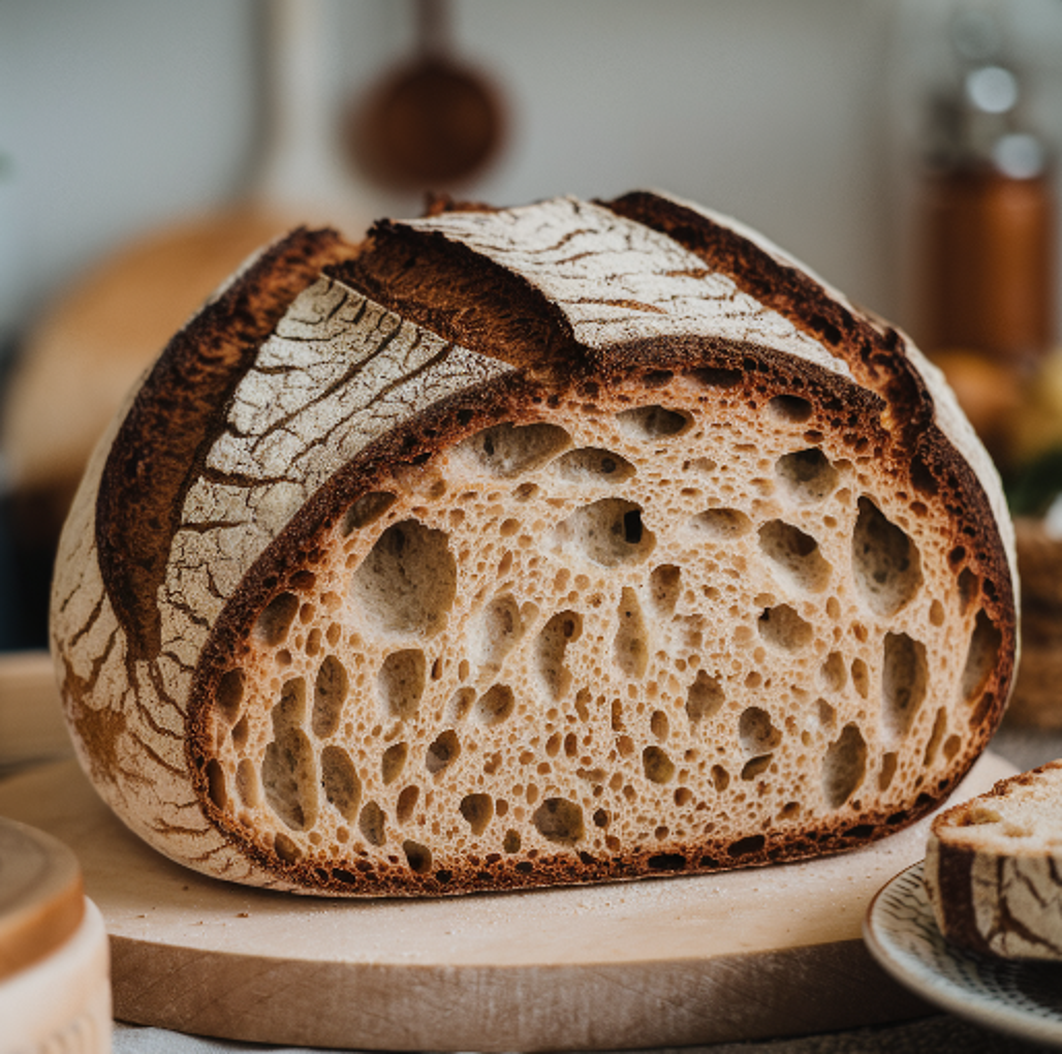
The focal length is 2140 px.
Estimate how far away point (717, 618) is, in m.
0.483
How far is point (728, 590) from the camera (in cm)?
48.3
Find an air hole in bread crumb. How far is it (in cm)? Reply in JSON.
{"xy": [509, 449], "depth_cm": 47.6}
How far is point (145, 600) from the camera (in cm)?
46.8
